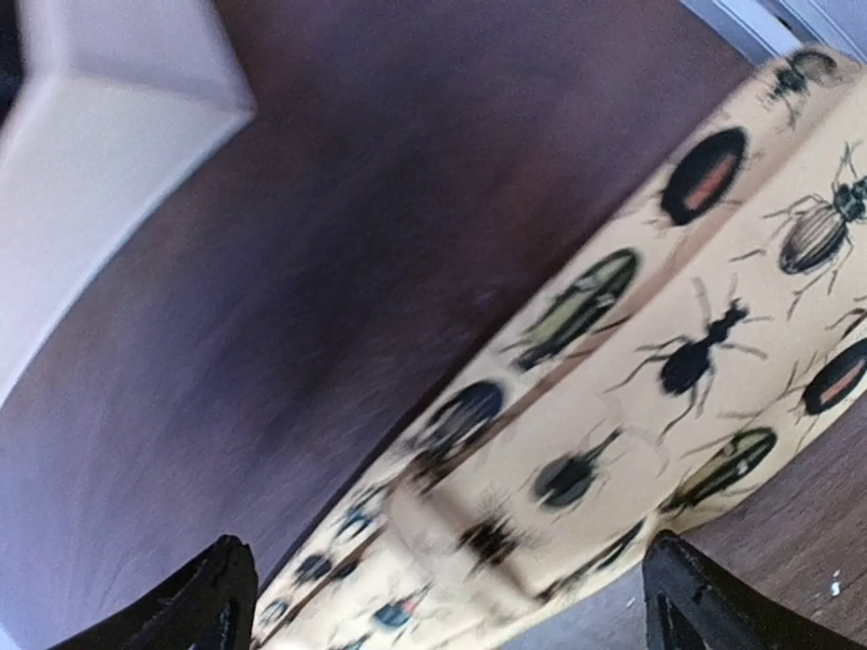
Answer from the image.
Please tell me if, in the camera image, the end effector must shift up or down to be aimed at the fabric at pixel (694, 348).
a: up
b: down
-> a
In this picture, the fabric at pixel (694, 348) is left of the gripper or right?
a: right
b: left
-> a
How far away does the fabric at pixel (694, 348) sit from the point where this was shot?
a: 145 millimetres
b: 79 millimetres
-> b
